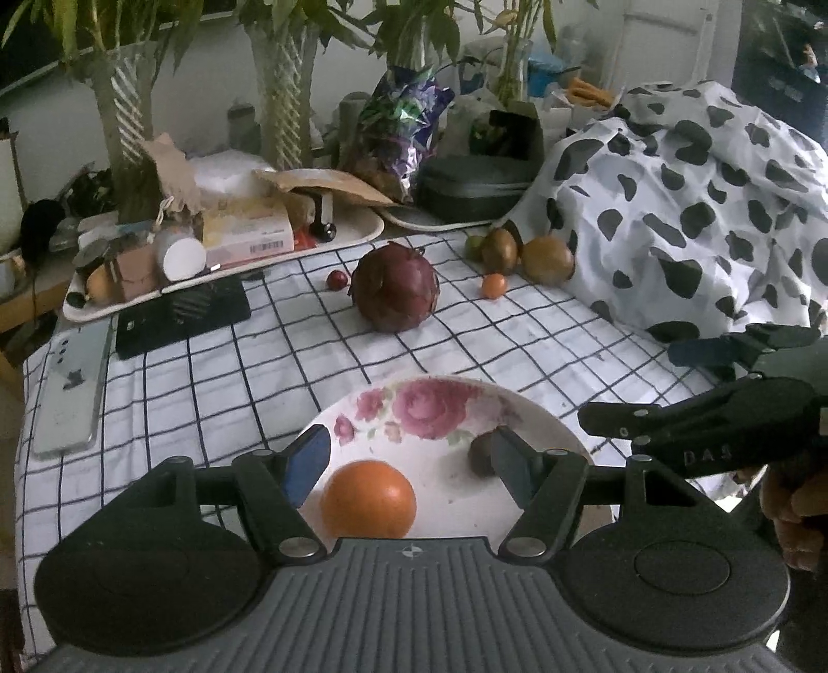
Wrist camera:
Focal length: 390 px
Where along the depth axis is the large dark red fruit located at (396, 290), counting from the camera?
The range from the camera to the large dark red fruit located at (396, 290) is 31.1 centimetres.
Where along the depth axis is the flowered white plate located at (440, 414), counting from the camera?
The range from the camera to the flowered white plate located at (440, 414) is 27.3 centimetres.
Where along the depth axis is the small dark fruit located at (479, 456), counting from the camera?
The range from the camera to the small dark fruit located at (479, 456) is 25.4 centimetres.
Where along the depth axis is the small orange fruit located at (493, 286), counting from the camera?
The range from the camera to the small orange fruit located at (493, 286) is 40.1 centimetres.
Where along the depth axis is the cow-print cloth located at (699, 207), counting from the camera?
The range from the camera to the cow-print cloth located at (699, 207) is 44.3 centimetres.
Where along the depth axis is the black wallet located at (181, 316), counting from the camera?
The range from the camera to the black wallet located at (181, 316) is 33.5 centimetres.
